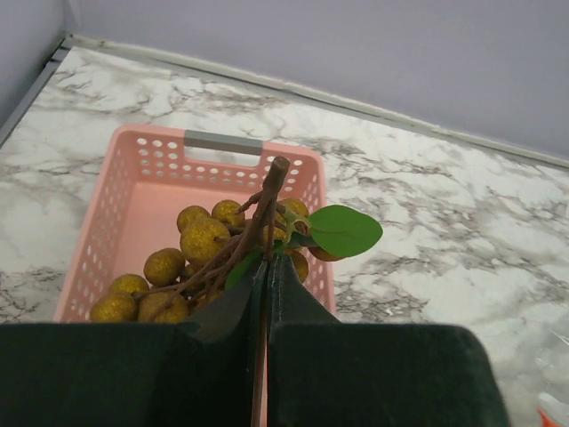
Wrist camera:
Is it the case that the spot at pixel x=89, y=215 is closer to the camera than the pink basket at x=222, y=142? True or false?
Answer:
true
Tell me the distance from the camera to the spot at pixel x=103, y=122. (Unit: centimeters) Number only.
Answer:
43.3
the depth at the spot at pixel x=112, y=150? (Unit: centimeters) Number only.
Answer:
32.4
Work out how far the spot at pixel x=118, y=170 is from the camera's viewpoint. (Unit: centimeters) Number only.
Answer:
33.9
the spot at pixel x=58, y=178 vs the spot at pixel x=164, y=44, which is further away
Answer:
spot at pixel x=164, y=44
From where this photo was taken, how far away is the spot at pixel x=414, y=64? (Unit: centimeters) Number only.
Answer:
50.9
